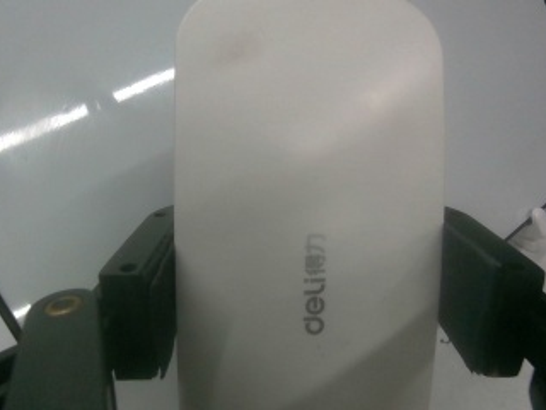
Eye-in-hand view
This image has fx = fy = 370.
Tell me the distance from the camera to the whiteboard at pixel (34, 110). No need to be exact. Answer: about 138 millimeters
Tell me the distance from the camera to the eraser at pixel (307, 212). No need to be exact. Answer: about 80 millimeters
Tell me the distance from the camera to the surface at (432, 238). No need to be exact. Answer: about 86 millimeters
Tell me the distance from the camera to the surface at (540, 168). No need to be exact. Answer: about 275 millimeters
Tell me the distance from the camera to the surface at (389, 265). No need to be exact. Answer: about 83 millimeters
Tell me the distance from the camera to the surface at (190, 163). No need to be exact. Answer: about 80 millimeters
